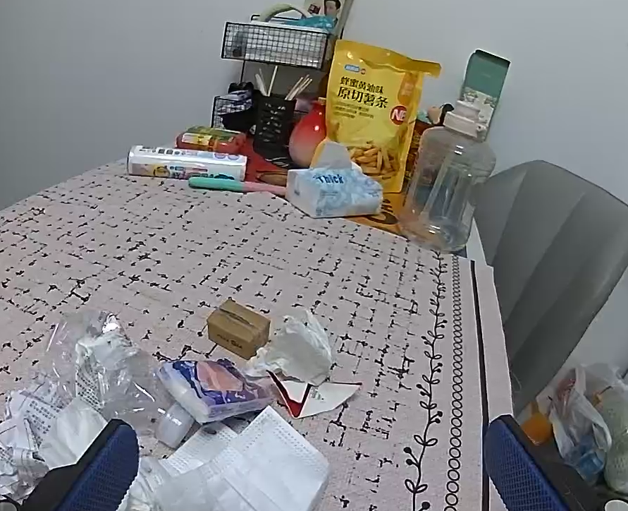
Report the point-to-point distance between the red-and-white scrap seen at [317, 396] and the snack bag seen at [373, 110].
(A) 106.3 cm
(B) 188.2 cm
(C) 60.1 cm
C
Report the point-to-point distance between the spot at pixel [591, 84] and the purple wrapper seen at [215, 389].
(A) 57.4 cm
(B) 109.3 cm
B
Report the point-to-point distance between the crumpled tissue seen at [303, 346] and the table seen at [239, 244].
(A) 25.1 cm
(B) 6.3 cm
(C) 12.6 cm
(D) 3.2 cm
A
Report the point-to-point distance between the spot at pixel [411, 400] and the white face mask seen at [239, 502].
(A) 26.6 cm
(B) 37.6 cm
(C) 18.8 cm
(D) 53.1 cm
C
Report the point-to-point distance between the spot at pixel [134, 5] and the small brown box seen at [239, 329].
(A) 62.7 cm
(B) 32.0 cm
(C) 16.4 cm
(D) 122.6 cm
D
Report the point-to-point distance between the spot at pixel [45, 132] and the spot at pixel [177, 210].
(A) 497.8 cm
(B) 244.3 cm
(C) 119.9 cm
C
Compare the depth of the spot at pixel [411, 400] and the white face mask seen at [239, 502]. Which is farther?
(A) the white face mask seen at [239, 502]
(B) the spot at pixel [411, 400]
B
